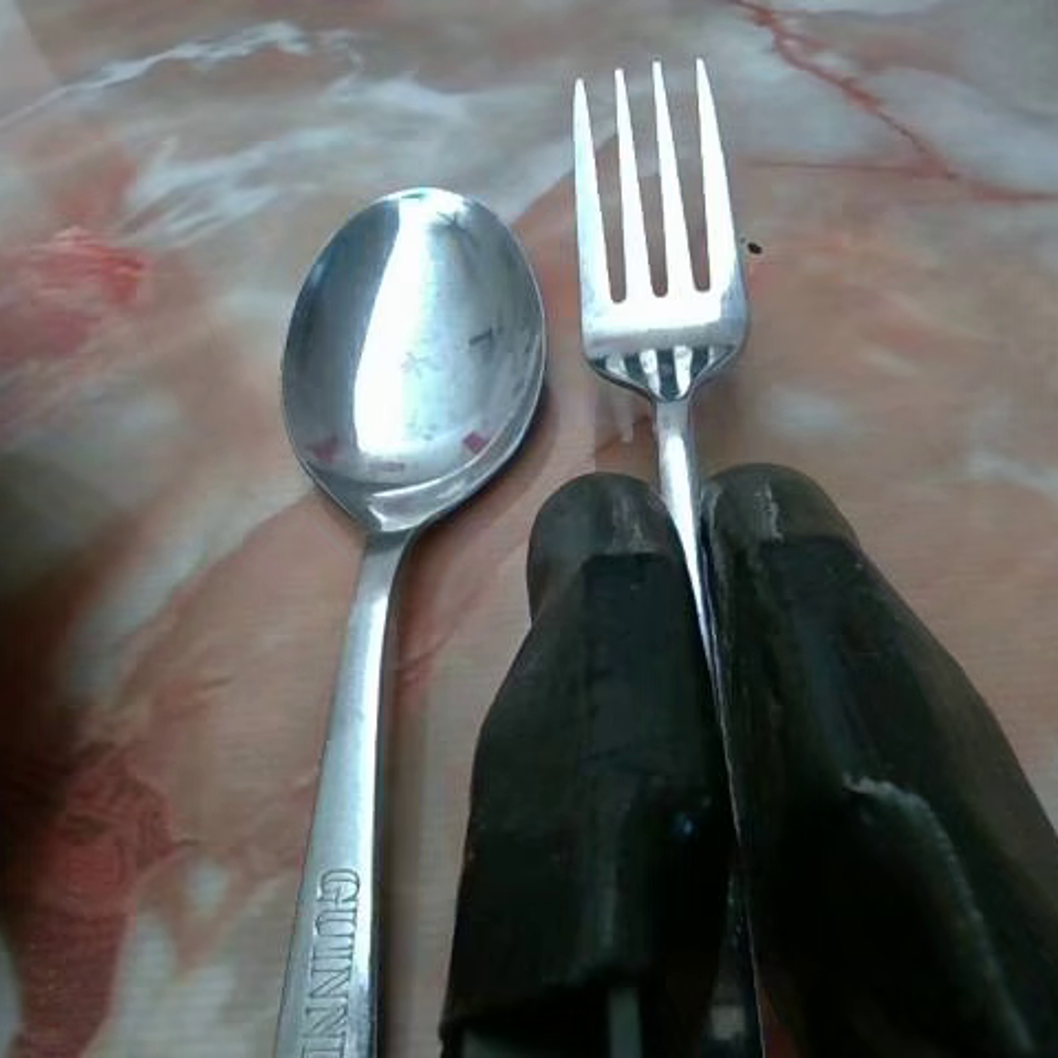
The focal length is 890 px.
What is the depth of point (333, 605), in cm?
12.0
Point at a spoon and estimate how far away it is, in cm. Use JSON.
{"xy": [415, 342], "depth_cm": 12.4}
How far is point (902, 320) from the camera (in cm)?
14.2
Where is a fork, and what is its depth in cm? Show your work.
Position in the image: (655, 342)
Opposite edges: (596, 371), (730, 361)
Apparent span = sqrt((730 - 596)^2 + (371 - 361)^2) = 134 px
Real span ≈ 2.0 cm
Depth = focal length * real span / apparent span = 890 * 2.0 / 134 = 13.3 cm
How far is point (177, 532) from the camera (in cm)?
13.0
